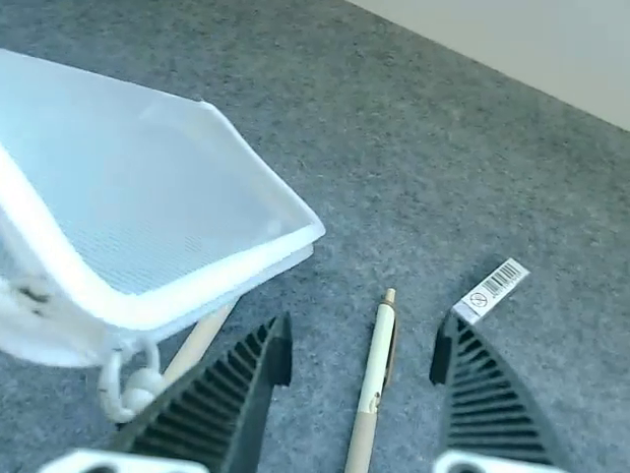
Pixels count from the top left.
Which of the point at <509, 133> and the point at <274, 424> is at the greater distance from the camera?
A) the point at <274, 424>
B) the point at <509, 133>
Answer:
B) the point at <509, 133>
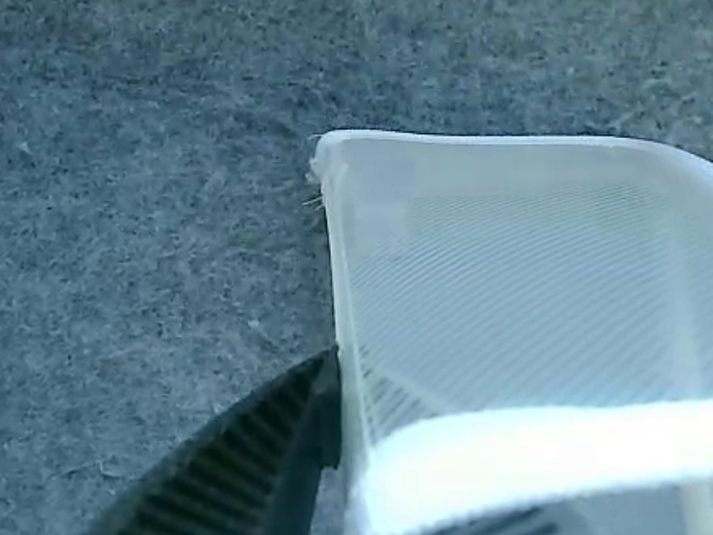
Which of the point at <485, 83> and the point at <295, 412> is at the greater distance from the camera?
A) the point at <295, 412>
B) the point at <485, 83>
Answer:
B) the point at <485, 83>
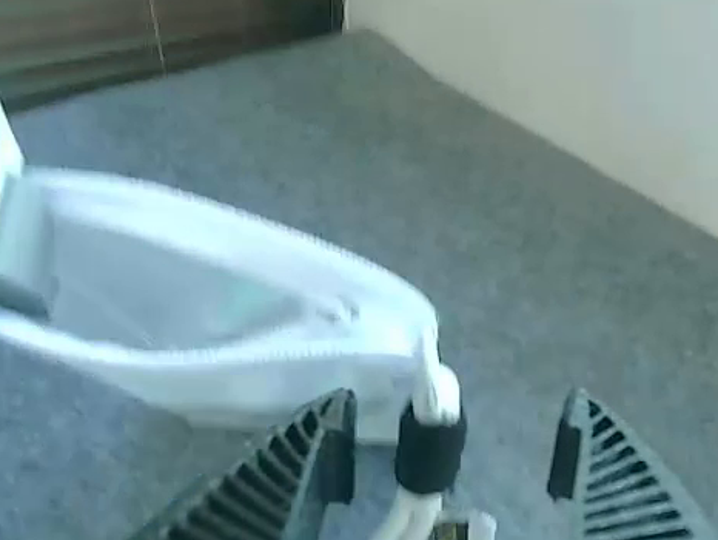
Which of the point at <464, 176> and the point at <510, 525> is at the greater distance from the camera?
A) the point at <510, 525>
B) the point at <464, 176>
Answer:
B) the point at <464, 176>
